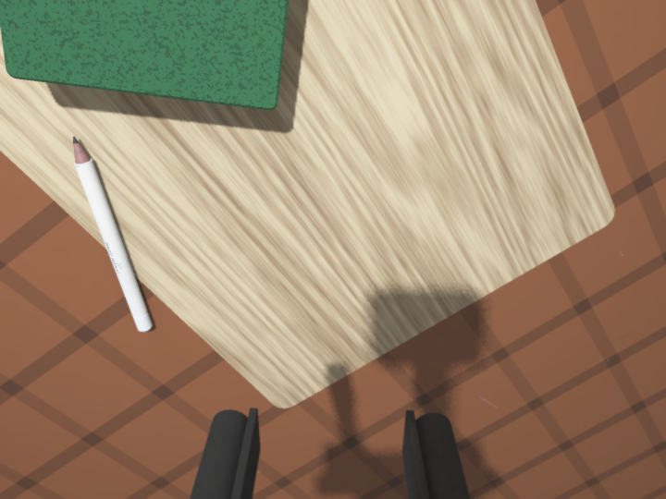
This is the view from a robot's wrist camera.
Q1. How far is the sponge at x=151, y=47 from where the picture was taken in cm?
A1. 17.6

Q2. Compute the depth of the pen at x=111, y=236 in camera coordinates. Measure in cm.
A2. 22.8

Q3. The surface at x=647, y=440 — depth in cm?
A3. 36.4

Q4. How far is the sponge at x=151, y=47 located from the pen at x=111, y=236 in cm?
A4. 8.9

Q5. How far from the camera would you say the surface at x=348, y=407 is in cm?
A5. 31.0

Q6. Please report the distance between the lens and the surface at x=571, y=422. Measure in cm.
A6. 34.3

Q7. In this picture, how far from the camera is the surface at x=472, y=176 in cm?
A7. 24.4

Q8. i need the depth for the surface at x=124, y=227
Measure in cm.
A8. 23.4

